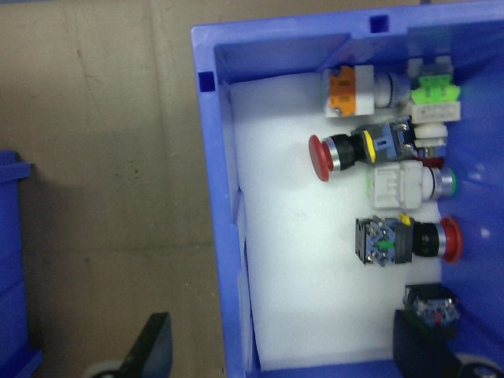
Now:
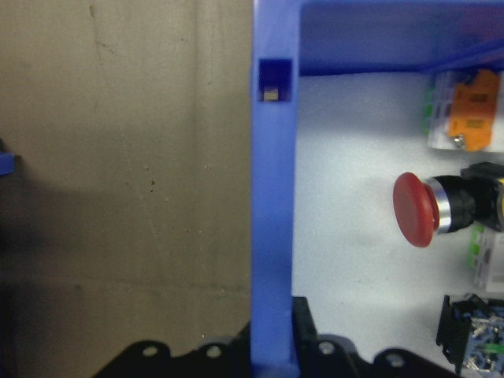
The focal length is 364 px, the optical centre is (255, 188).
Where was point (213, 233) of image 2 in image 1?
[185, 203]
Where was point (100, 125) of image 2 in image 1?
[93, 134]
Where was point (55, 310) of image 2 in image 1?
[70, 281]
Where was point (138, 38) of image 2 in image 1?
[115, 68]
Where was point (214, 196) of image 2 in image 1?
[182, 176]
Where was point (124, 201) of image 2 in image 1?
[116, 188]
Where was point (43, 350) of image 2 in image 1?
[63, 316]
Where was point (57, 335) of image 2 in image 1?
[73, 301]
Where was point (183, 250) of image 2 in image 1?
[164, 219]
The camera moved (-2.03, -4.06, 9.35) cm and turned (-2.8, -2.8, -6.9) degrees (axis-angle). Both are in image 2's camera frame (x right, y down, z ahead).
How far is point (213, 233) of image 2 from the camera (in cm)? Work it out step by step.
In image 1: (185, 203)
Lens distortion: small
With the camera's turn undone = (185, 203) rotated by (2.8, 2.8, 6.9) degrees = (203, 178)
Disparity in y = 178 - 233 = -55 px
Pixels from centre = 178 - 188 = -10 px
Depth = (focal length · move down - pixels from centre · move ahead) / disparity = (364 · (-4.06) - (-10) · 9.35) / (-55) = (-1477.84 - (-93.5)) / (-55) = -1384.34 / (-55) = 25.2 cm
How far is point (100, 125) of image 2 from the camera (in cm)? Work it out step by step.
In image 1: (93, 134)
Lens distortion: small
With the camera's turn undone = (93, 134) rotated by (2.8, 2.8, 6.9) degrees = (121, 99)
Disparity in y = 99 - 125 = -26 px
Pixels from centre = 99 - 188 = -89 px
Depth = (focal length · move down - pixels from centre · move ahead) / disparity = (364 · (-4.06) - (-89) · 9.35) / (-26) = (-1477.84 - (-832.15)) / (-26) = -645.69 / (-26) = 24.8 cm
